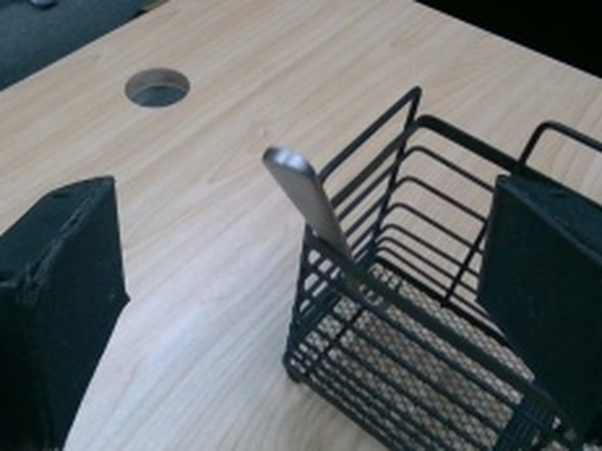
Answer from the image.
does the point at <444, 71> sit further than 900 mm away from the lens
(A) Yes
(B) No
(B) No
does the metal handle seen at <306, 196> sit further than 95 mm away from the lens
(A) Yes
(B) No
(A) Yes
does the point at <105, 152> sit further than 600 mm away from the lens
(A) No
(B) Yes
(A) No
does the point at <553, 108> sit further than 300 mm away from the lens
(A) Yes
(B) No
(A) Yes
does the point at <199, 303> sit further than 100 mm away from the lens
(A) No
(B) Yes
(B) Yes
does the point at <334, 434> sit further than 400 mm away from the lens
(A) No
(B) Yes
(A) No
What's the range from the camera to the point at <433, 87>?
(A) 1614 mm
(B) 1058 mm
(C) 693 mm
(D) 455 mm
(D) 455 mm
For this image, determine the depth of the point at <566, 384>.
(A) 85 mm
(B) 156 mm
(A) 85 mm
